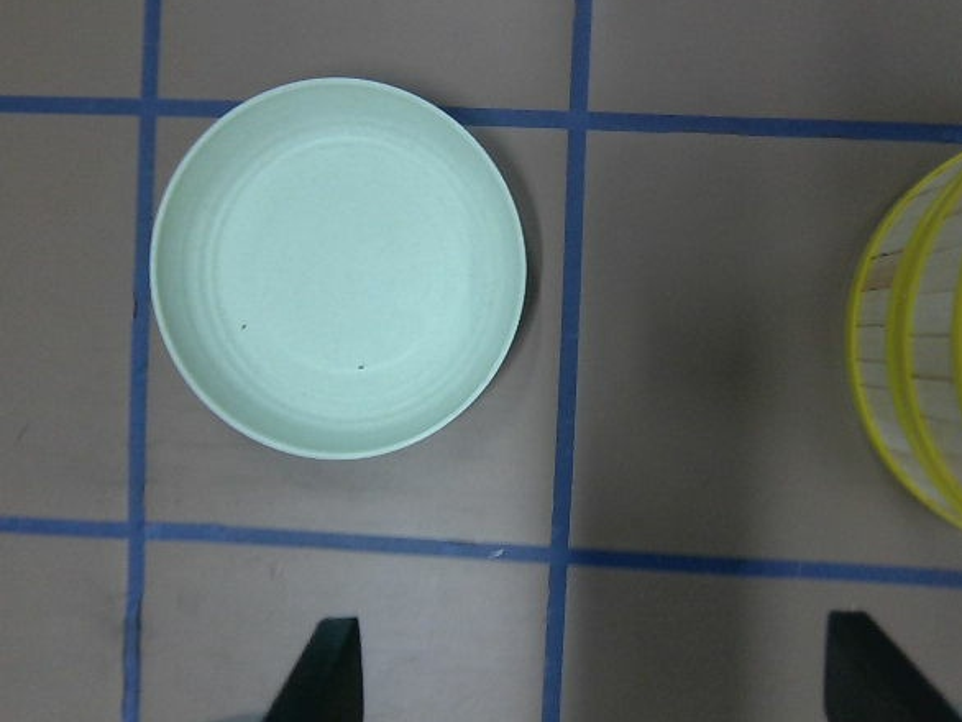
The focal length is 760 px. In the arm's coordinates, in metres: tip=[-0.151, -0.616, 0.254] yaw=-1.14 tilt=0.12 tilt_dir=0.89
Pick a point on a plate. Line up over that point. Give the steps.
Plate: at (337, 251)
Going straight down, the gripper lands at: (577, 463)
Offset right in the image ≈ -0.131 m
Offset up in the image ≈ 0.119 m
Image right, in the arm's axes = (cos(yaw), sin(yaw)) = (cos(-1.14), sin(-1.14)) = (0.418, -0.909)
Image up, in the arm's axes = (-sin(yaw), cos(yaw)) = (0.909, 0.418)
Move = offset right × image right + offset up × image up = -0.131 × (0.418, -0.909) + 0.119 × (0.909, 0.418) = (0.053, 0.169) m
Target = tip + move = (-0.151, -0.616) + (0.053, 0.169) = (-0.098, -0.447) m
Distance to move = √(0.053² + 0.169²) = 0.177 m
Lined up to begin with (within 0.02 m)? 0.177 ≥ 0.02, so no
